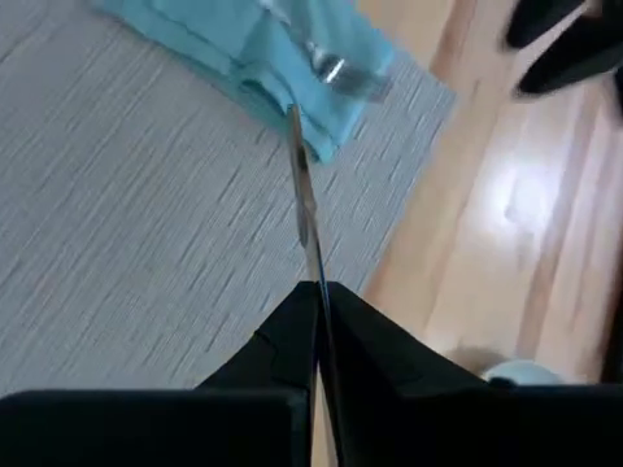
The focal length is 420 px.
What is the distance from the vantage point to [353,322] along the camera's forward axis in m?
0.081

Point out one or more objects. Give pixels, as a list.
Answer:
- knife (306, 208)

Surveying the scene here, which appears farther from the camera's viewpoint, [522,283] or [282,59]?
[522,283]

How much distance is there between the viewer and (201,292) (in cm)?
29.7

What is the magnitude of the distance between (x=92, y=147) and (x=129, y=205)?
0.045 m

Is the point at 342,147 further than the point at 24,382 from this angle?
Yes

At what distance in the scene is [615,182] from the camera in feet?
1.801

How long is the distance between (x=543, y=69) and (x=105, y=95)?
0.261 m

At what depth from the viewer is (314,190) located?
35.0 cm

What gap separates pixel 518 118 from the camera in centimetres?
47.9

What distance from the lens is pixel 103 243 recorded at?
271 millimetres

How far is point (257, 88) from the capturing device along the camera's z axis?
31.6cm

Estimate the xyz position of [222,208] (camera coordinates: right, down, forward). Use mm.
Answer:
(-66, -19, 310)

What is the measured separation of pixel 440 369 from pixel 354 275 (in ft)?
0.969

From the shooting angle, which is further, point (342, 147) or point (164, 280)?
point (342, 147)

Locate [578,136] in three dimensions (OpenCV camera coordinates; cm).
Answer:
(32.4, -11.8, 52.5)

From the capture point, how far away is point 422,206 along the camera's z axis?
1.320ft

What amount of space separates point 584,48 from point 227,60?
22.2 cm
